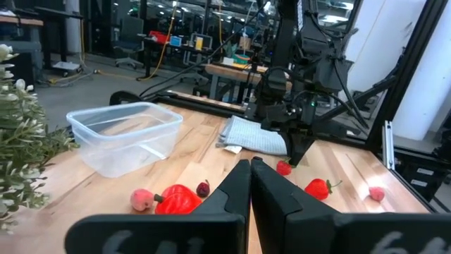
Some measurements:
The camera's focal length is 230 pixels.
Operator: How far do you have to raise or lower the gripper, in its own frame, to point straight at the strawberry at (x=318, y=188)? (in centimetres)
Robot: Down by 19.1 centimetres.
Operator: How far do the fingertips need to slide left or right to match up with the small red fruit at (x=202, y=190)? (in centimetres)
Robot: Left by 5.3 centimetres.
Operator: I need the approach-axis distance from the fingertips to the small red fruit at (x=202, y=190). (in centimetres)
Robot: Approximately 22.5 centimetres.
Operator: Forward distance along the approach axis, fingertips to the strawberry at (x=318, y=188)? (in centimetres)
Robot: Approximately 26.6 centimetres.
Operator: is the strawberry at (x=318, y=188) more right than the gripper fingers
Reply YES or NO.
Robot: YES.
